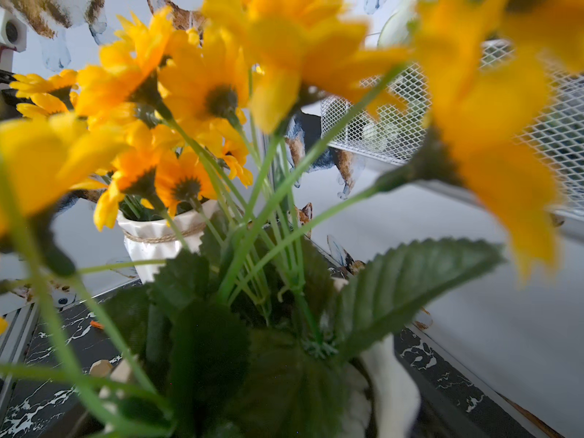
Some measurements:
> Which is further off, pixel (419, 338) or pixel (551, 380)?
pixel (419, 338)
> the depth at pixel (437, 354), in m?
roughly 0.453 m
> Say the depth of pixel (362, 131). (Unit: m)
roughly 0.317 m
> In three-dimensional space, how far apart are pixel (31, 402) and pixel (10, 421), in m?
roughly 0.031 m
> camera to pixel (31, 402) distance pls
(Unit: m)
roughly 0.384 m
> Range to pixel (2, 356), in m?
roughly 0.453 m
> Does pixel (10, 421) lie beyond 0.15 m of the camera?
yes
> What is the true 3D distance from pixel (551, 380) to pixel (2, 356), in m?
roughly 0.963 m
